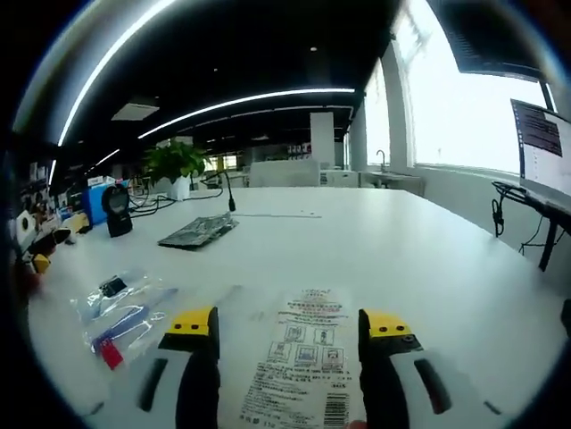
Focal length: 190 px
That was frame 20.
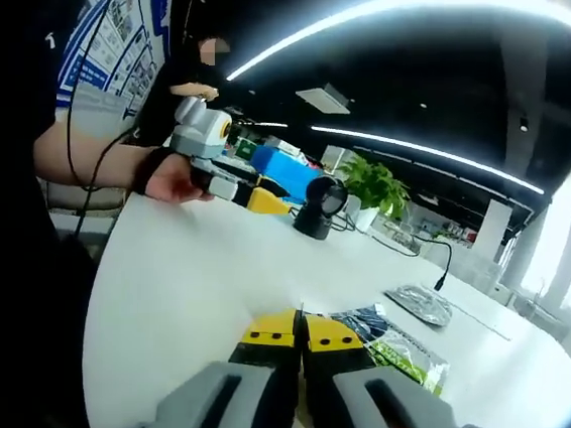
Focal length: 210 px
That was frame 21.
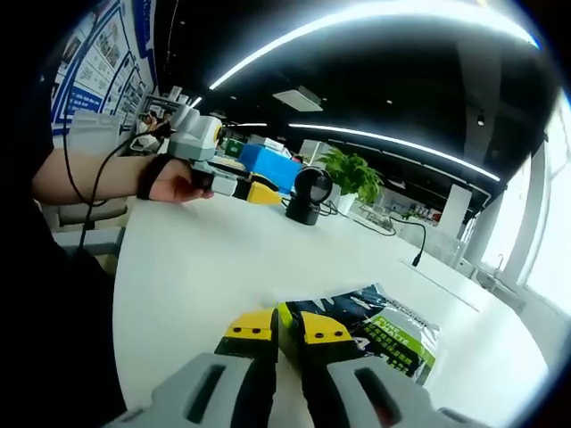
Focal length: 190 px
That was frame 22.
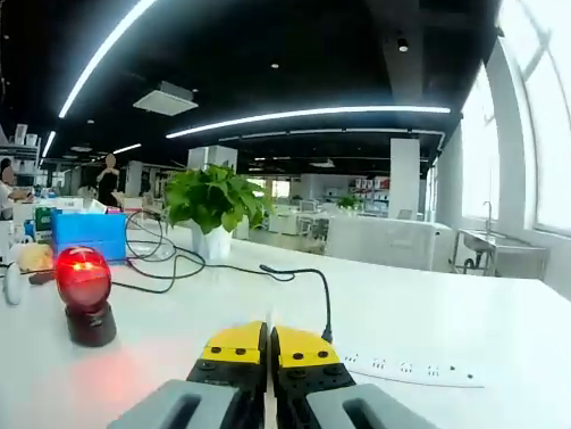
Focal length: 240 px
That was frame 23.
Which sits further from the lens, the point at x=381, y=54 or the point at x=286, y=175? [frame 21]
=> point at x=381, y=54
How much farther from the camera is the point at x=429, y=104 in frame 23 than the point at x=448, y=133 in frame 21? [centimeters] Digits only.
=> 40.4
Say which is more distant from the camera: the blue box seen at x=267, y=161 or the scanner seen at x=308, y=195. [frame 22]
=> blue box
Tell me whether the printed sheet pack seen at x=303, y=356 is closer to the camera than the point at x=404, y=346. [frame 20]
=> no
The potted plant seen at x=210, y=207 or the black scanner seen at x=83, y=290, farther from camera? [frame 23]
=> potted plant
